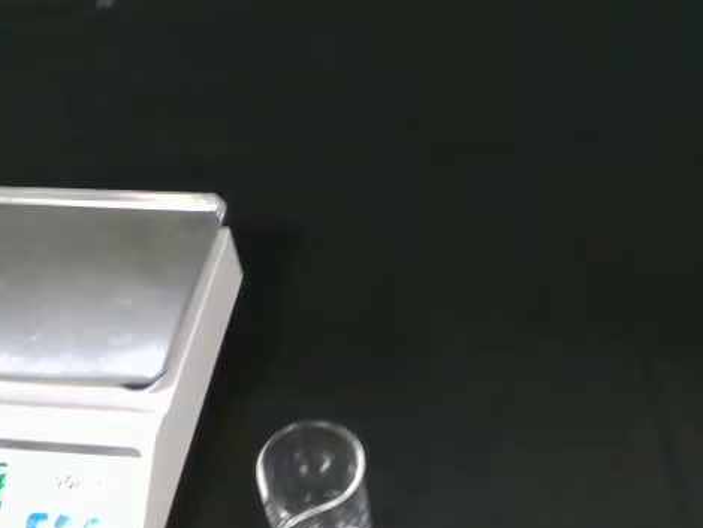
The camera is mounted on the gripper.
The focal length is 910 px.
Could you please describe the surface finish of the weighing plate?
It has a smooth, shiny silver metallic finish.
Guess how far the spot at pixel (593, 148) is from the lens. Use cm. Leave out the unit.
72.3
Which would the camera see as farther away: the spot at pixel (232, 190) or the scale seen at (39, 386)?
spot at pixel (232, 190)
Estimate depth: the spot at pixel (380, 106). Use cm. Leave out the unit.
78.6
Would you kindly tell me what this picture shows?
The picture shows part of a white weighing scale with a metal plate and a clear glass container on a dark surface.
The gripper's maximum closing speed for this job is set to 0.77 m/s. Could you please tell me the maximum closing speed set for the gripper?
The gripper's maximum closing speed is set to 0.77 m/s.
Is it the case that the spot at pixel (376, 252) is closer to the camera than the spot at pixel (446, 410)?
no
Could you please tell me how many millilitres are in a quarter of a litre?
250 millilitres
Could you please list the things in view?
A scale and a clear glass container
